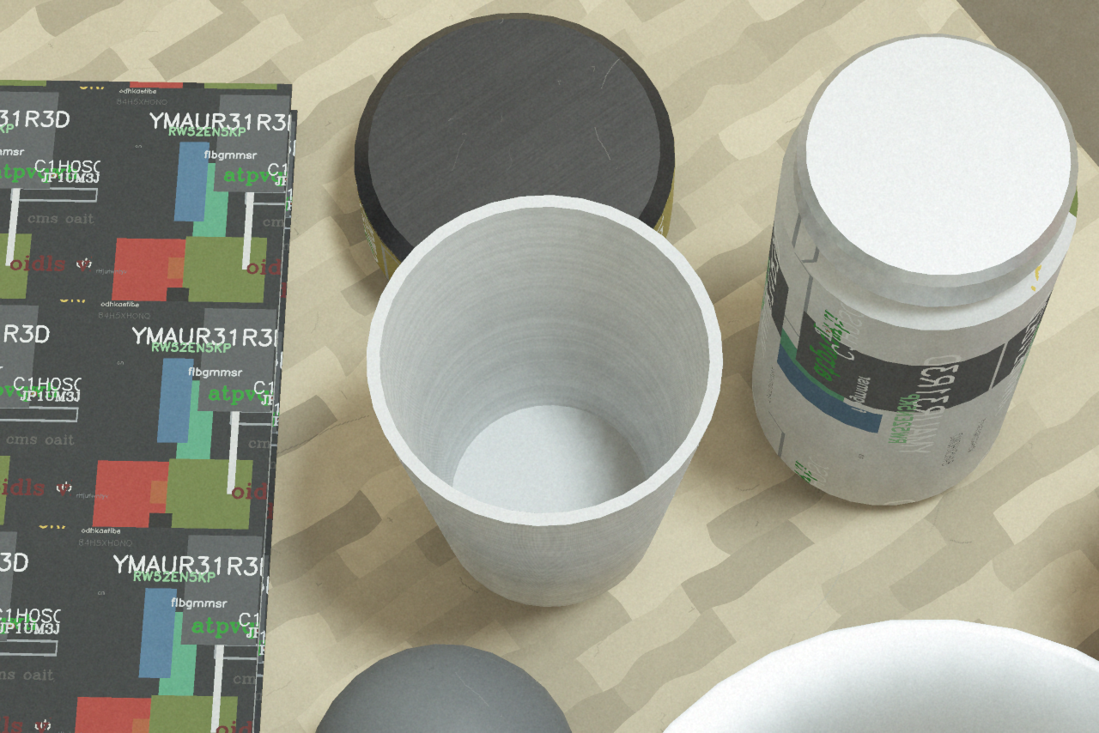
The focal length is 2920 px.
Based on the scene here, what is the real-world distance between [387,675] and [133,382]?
0.401ft

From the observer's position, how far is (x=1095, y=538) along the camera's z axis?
2.500 feet

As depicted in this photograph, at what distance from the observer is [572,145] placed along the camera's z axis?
30.21 inches

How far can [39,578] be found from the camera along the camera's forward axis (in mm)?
744

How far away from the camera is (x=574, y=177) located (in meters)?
0.764

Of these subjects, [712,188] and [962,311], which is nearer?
[962,311]

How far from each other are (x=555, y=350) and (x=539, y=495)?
4.2 cm

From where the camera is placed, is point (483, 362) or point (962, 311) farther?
point (483, 362)

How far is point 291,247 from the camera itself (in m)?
0.796

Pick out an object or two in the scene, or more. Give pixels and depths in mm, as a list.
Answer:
- cup (545, 389): 765 mm

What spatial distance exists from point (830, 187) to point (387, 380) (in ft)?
0.380

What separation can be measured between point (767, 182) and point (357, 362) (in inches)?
4.85

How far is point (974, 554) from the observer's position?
0.761 metres

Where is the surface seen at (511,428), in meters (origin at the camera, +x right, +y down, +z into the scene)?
(-0.010, 0.016, 0.771)

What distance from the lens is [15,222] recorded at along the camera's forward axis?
781mm

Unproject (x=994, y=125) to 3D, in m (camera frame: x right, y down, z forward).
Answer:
(0.098, -0.053, 0.645)

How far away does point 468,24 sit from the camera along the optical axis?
30.79 inches

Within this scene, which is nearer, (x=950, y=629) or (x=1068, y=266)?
(x=950, y=629)
